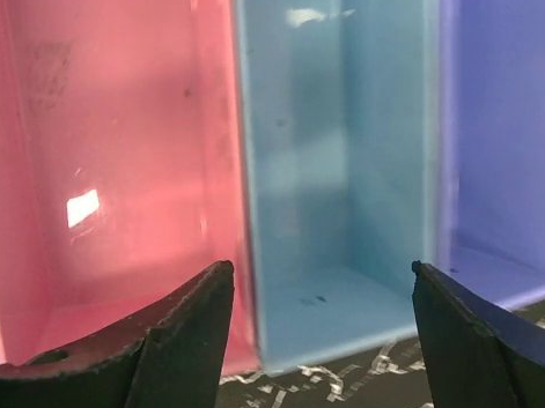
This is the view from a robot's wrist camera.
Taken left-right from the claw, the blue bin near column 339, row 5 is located 0.4 in right.
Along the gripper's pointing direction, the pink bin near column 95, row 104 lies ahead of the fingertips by 2.8 in.
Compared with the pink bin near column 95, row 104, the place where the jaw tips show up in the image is lower.
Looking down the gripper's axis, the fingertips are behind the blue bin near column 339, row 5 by 5.3 in.
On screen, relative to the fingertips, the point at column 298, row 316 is lower.
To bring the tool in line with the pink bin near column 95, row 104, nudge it left.
